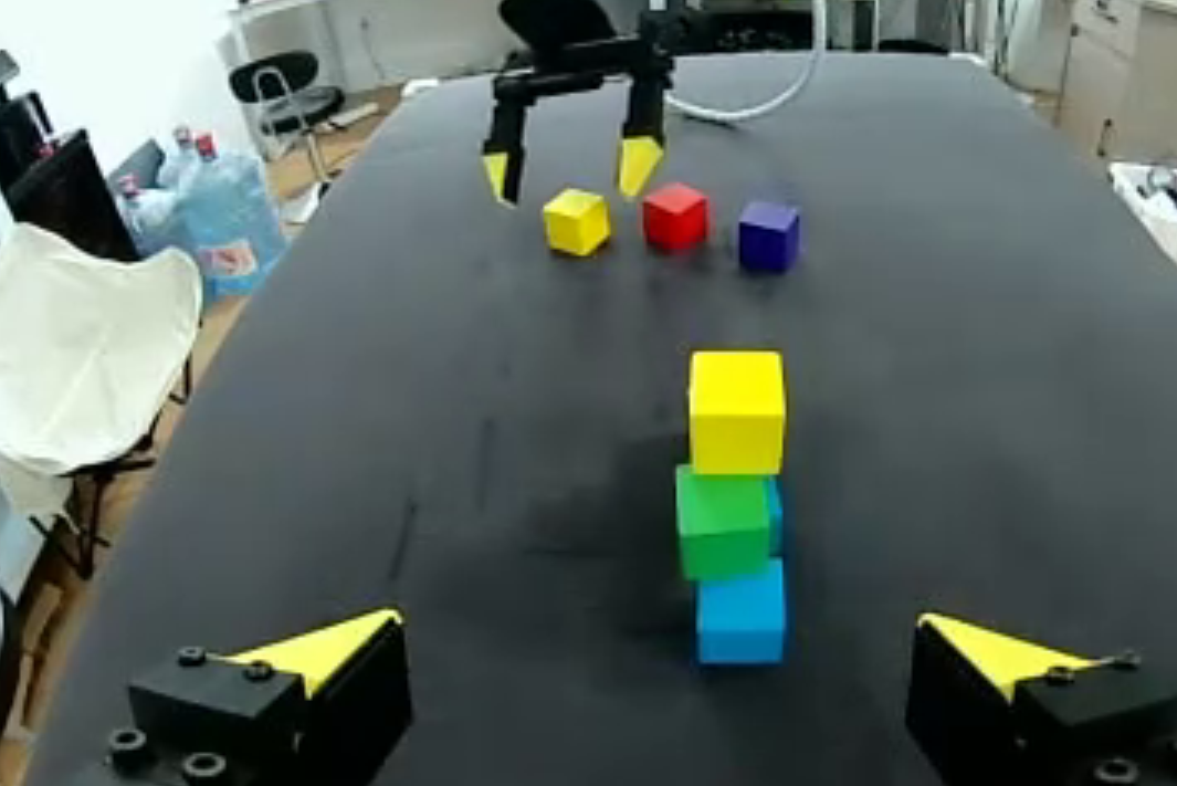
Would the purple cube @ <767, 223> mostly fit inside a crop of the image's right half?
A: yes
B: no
A: yes
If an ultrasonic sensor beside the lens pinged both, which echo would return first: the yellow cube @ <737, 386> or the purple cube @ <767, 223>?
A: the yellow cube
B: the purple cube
A: the yellow cube
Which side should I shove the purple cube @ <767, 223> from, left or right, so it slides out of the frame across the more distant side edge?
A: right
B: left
A: right
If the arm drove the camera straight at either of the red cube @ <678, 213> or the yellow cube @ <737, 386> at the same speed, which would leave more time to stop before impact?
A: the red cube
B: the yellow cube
A: the red cube
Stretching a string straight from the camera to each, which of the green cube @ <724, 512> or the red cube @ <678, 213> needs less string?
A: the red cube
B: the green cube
B: the green cube
